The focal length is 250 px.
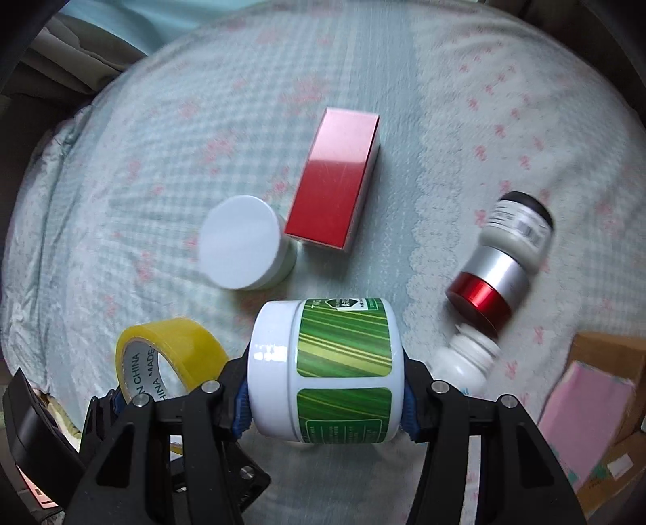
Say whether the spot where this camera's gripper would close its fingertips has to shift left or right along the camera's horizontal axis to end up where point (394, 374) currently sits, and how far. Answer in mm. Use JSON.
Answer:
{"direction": "right", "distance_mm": 24}

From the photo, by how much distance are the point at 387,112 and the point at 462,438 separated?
9.23 inches

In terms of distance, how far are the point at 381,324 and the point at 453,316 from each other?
10.6cm

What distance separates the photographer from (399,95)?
0.592 feet

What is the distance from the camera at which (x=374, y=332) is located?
0.091 meters

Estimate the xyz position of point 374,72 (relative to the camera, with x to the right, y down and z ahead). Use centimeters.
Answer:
(5.2, -20.8, 18.6)

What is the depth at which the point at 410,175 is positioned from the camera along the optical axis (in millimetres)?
179

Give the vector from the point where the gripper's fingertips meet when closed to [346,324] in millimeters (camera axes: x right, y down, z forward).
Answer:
(8, -18, -34)

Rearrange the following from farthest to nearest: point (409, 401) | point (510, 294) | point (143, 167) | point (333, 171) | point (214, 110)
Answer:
point (143, 167) > point (214, 110) > point (333, 171) > point (510, 294) > point (409, 401)

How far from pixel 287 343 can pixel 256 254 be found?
89mm

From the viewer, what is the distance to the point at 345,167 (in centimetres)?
15.2

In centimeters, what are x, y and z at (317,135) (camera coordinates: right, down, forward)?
(-0.4, -10.0, 15.6)

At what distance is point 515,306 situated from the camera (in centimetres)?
12.2

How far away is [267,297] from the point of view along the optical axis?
0.198 m

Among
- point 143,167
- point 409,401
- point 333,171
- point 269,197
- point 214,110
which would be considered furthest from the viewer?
point 143,167

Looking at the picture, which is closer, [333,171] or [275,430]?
[275,430]

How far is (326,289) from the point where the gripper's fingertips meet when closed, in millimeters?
66

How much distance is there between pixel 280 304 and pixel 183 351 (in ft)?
0.221

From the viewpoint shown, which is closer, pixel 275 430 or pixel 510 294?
pixel 275 430

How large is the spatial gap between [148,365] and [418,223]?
0.776ft

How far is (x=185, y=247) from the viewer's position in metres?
0.219

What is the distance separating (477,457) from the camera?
149 mm

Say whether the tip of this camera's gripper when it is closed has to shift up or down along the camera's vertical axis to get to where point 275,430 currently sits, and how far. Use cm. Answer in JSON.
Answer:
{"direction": "down", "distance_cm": 2.4}

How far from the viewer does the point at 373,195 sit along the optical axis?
18.5cm

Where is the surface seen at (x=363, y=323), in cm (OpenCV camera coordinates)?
(1.6, 1.8, 9.5)

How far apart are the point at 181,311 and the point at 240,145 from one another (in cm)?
17.5

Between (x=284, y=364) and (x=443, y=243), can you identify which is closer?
(x=284, y=364)
